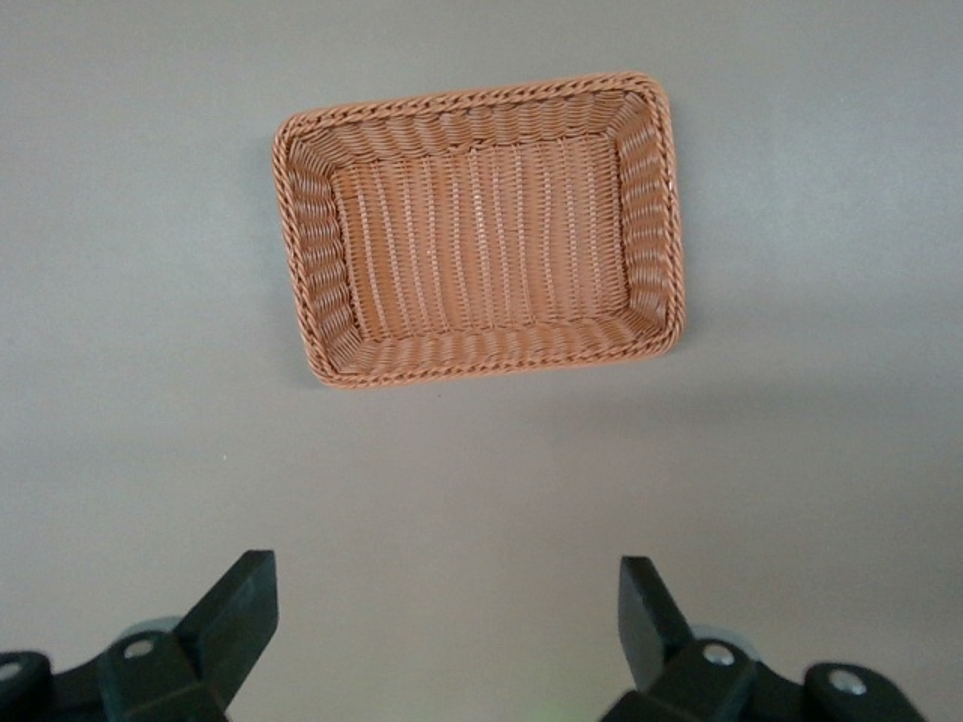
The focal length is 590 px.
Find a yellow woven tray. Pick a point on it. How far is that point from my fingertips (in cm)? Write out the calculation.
Where the fingertips would meet: at (449, 587), depth ≈ 16.4 cm
Yellow woven tray: at (476, 232), depth ≈ 56.9 cm
Forward = object depth - fingertip depth = 56.9 - 16.4 = 40.5 cm
Right of the fingertips ≈ 0.1 cm
Down from the fingertips ≈ -19.4 cm
Distance = √(forward² + right² + down²) = √(40.5² + 0.1² + (-19.4)²) = 44.9 cm
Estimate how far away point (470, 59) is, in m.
0.545
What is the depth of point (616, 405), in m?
0.601
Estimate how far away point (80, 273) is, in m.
0.586
